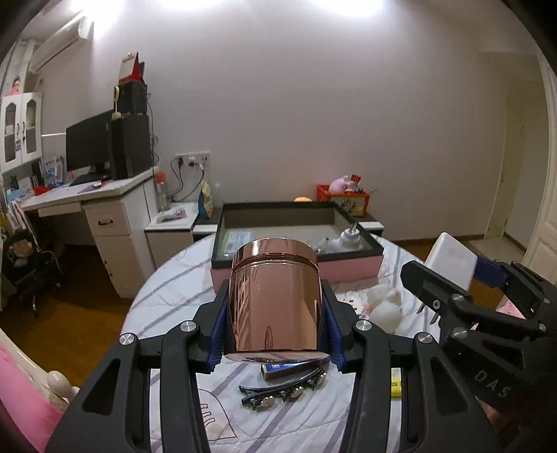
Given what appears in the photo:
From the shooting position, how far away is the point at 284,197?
147.7 cm

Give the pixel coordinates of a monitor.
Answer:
(91,146)

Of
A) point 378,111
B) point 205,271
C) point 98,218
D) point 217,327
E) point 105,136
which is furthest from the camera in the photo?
point 378,111

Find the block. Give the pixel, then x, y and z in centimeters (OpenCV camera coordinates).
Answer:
(452, 260), at (12.2, 2.1, 10.7)

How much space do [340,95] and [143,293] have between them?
1.500 meters

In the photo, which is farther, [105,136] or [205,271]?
[105,136]

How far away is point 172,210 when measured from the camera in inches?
49.20

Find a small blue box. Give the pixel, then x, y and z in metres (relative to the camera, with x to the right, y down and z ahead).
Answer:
(278,369), at (0.005, 0.141, 0.183)

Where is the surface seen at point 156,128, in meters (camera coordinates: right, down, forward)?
(-0.776, -0.669, 1.160)

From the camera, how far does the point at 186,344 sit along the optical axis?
6.1 centimetres

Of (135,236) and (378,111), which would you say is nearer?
(135,236)

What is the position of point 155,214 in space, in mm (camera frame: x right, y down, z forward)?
(-746, -93, 1210)

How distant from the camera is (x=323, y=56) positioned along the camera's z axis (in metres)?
1.052

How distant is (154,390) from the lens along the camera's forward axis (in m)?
0.152

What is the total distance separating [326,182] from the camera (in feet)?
4.785

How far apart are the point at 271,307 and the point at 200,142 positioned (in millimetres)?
1395

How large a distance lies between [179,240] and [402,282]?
117.0 centimetres

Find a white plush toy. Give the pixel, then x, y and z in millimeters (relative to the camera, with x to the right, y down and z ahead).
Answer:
[383, 307], at (138, 98, 233)

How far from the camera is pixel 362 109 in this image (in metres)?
1.239

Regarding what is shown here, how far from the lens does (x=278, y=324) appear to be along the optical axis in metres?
0.070

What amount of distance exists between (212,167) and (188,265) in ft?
3.639

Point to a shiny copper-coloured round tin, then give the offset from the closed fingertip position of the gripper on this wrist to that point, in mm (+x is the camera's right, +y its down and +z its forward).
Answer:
[274,296], offset (1, -10, -55)
